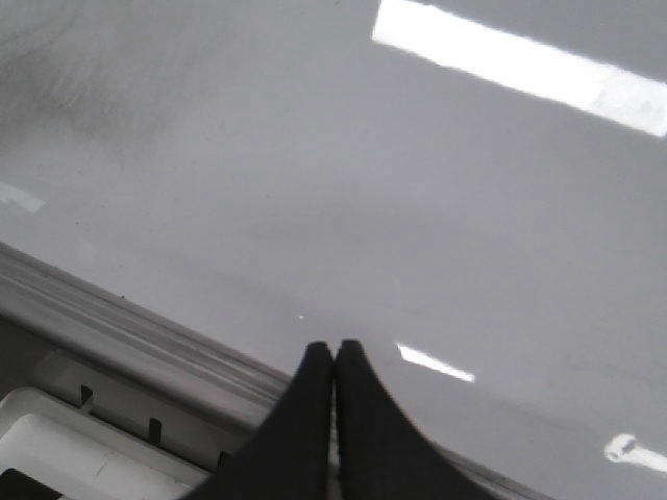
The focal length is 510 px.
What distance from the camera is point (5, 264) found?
0.549 feet

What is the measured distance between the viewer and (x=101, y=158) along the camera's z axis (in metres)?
0.173

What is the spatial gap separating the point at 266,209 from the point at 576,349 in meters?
0.108

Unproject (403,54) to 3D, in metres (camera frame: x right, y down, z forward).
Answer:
(0.022, -0.061, 0.170)

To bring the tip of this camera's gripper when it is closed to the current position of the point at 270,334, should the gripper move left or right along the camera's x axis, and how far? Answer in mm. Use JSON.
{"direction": "left", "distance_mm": 22}

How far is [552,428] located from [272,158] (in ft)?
0.402

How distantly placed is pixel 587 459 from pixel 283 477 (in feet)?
0.419

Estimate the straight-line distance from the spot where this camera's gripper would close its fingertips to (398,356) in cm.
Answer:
4.9

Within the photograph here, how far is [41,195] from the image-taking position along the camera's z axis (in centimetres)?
17.3

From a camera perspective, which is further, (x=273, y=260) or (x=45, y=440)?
(x=45, y=440)

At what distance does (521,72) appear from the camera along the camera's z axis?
16.8cm

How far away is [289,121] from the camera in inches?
6.71

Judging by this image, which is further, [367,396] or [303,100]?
[303,100]

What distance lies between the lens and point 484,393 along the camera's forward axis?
6.28 inches

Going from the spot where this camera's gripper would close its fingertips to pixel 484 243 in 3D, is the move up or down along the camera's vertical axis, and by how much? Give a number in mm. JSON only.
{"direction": "up", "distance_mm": 31}

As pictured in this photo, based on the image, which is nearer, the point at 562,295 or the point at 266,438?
the point at 266,438

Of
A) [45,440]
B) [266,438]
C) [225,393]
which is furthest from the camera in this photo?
[45,440]

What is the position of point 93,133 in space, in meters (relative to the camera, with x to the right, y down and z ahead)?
(-0.082, -0.036, 0.174)

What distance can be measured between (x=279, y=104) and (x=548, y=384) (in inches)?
4.89

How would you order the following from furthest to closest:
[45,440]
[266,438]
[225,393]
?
[45,440] > [225,393] > [266,438]

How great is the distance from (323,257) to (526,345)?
0.228 feet

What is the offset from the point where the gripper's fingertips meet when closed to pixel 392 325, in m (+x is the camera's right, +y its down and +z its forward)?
(0.017, -0.004, 0.046)

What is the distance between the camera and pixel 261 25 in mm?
174

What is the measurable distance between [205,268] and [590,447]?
13.2 centimetres

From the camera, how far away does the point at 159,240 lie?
16.9 centimetres

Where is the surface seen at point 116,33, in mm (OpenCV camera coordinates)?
(-76, -70, 176)

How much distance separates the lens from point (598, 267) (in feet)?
0.529
